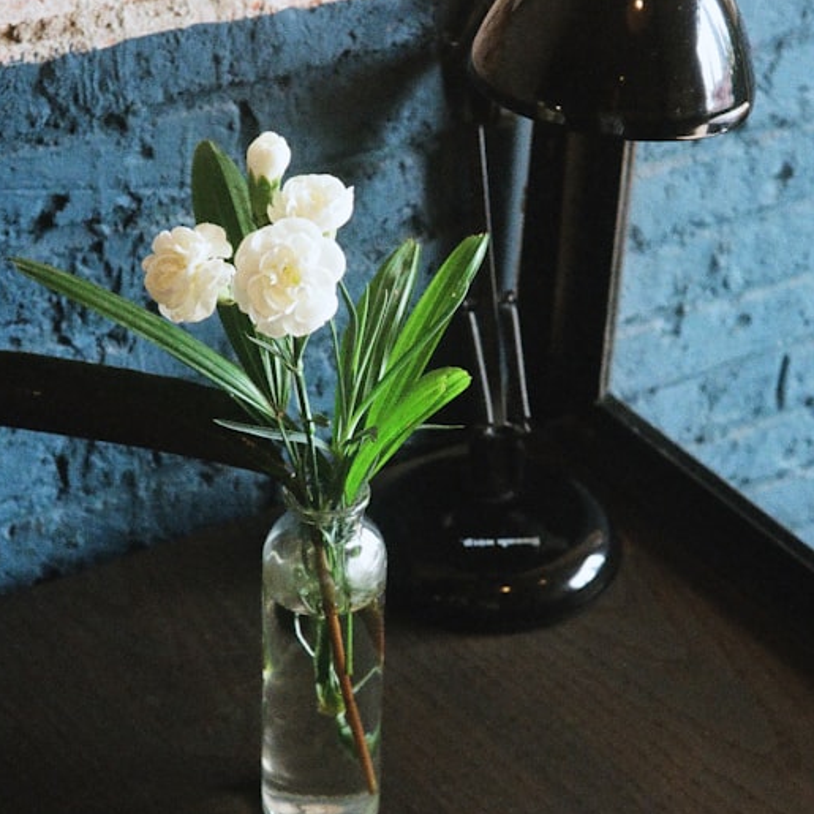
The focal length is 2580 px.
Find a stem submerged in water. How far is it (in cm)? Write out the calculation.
Pixel: (343, 663)
Endpoints: (315, 533), (372, 792)
Apparent size = √((372 - 315)² + (792 - 533)²) = 265 px
Real size ≈ 13.2 cm
Depth = focal length · real size / apparent size = 2580 · 13.2 / 265 = 128.5 cm
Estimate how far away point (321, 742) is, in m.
1.321
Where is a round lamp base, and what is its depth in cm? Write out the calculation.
Pixel: (490, 538)
Endpoints: (370, 512), (617, 560)
Apparent size = √((617 - 370)² + (560 - 512)²) = 252 px
Real size ≈ 14.7 cm
Depth = focal length · real size / apparent size = 2580 · 14.7 / 252 = 150.5 cm
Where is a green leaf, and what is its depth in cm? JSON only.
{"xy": [35, 397], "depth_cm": 128.0}
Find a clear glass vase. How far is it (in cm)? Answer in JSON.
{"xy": [323, 674], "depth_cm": 129.7}
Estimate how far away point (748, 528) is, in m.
1.532
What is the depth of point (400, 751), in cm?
139.6
